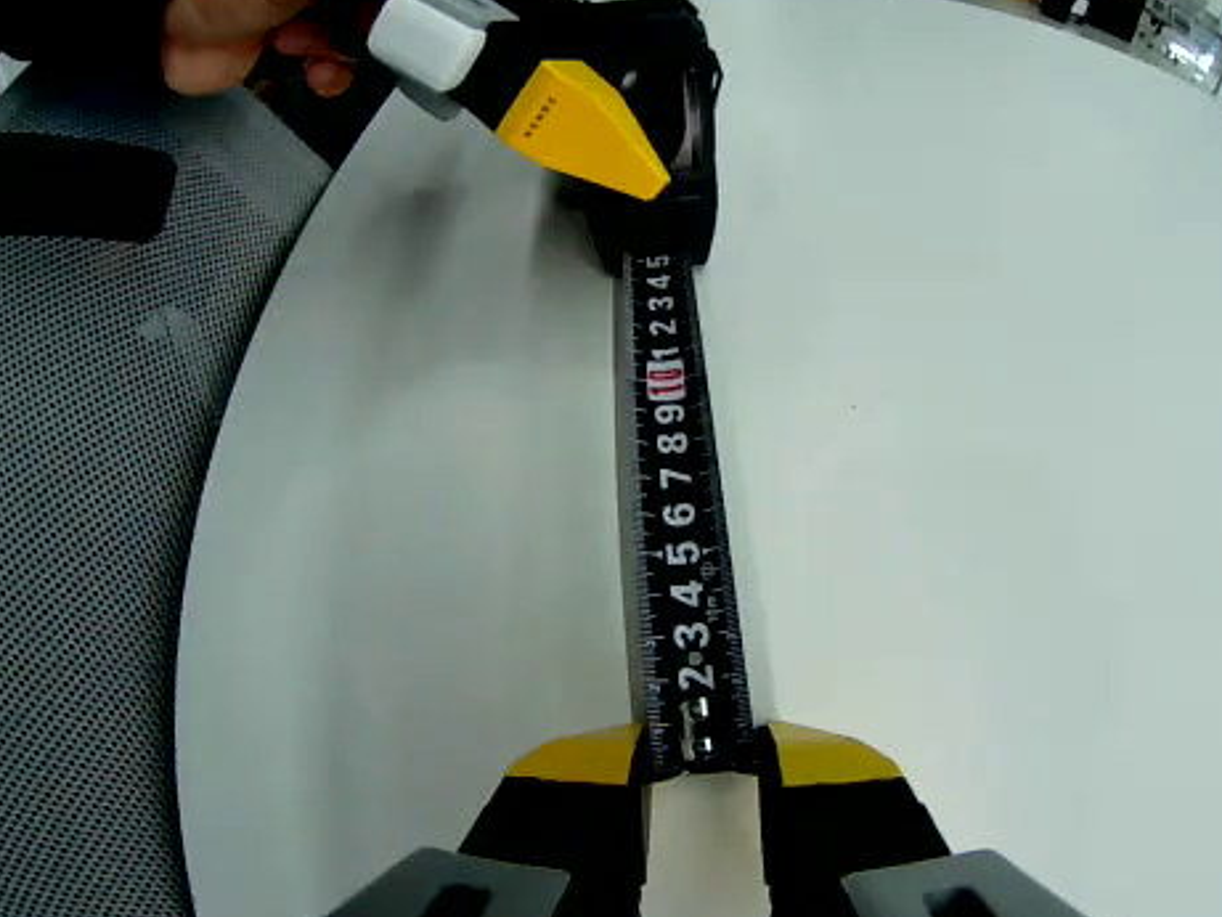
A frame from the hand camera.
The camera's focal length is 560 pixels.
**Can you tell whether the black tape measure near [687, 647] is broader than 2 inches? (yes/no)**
No

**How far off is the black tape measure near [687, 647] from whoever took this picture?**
12.2 centimetres

